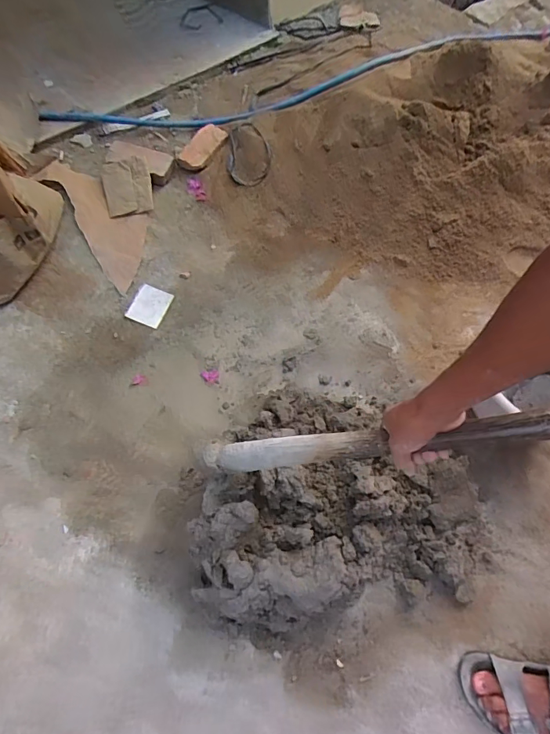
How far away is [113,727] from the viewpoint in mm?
648

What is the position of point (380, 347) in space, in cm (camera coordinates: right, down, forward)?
(24.8, -4.6, 101.0)

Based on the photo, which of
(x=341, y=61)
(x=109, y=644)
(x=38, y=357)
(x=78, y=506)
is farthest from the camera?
(x=341, y=61)

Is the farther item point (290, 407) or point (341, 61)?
point (341, 61)

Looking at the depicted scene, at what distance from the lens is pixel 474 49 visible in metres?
1.152

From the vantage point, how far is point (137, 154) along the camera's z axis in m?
1.176

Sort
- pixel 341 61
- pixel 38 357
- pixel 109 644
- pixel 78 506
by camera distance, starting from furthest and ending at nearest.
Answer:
pixel 341 61 → pixel 38 357 → pixel 78 506 → pixel 109 644

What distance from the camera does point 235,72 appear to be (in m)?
1.378

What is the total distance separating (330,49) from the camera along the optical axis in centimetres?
137.7

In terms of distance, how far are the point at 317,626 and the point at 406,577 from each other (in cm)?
17.2

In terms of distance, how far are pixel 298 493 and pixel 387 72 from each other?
4.006ft

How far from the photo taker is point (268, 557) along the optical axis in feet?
2.251

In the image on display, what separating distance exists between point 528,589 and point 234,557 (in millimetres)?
503

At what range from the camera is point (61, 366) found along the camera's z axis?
1.008 m

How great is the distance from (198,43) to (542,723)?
1955 mm

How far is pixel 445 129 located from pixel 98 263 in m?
0.973

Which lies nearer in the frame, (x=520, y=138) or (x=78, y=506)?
(x=78, y=506)

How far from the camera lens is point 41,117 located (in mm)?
1232

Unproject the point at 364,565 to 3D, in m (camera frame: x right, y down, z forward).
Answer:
(0.140, 0.312, 0.677)

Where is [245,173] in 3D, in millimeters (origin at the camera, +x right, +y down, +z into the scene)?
(-84, -542, 1210)

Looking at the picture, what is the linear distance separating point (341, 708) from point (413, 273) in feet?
3.041

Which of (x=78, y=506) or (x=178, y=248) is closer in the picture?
(x=78, y=506)

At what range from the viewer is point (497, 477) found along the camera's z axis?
821mm
